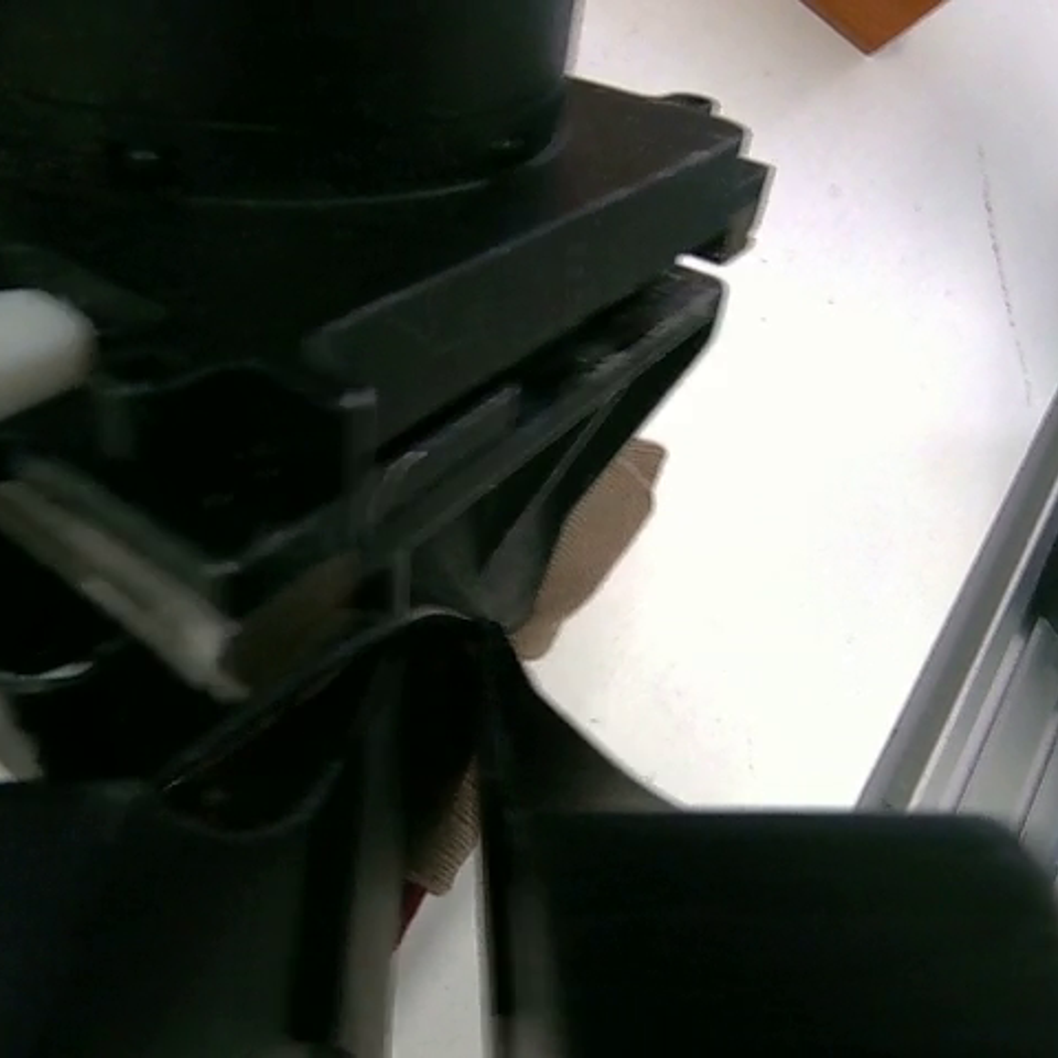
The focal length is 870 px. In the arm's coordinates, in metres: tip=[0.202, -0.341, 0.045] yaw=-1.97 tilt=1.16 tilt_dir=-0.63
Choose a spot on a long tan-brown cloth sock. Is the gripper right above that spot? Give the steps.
Long tan-brown cloth sock: at (609, 516)
Where the gripper would land: (369, 652)
Gap right in the picture: about 0.046 m
Gap up in the picture: about 0.030 m
Picture right, in the arm's axes = (cos(yaw), sin(yaw)) = (cos(-1.97), sin(-1.97)) = (-0.389, -0.921)
Picture up, in the arm's axes = (-sin(yaw), cos(yaw)) = (0.921, -0.389)
Move = gap right * picture right + gap up * picture up = 0.046 * (-0.389, -0.921) + 0.030 * (0.921, -0.389) = (0.010, -0.054) m
Goal = tip + move = (0.202, -0.341) + (0.010, -0.054) = (0.212, -0.395) m
Length of the move = sqrt(0.010^2 + (-0.054)^2) = 0.055 m
Lined up (within 0.02 m)? 0.055 >= 0.02, so no
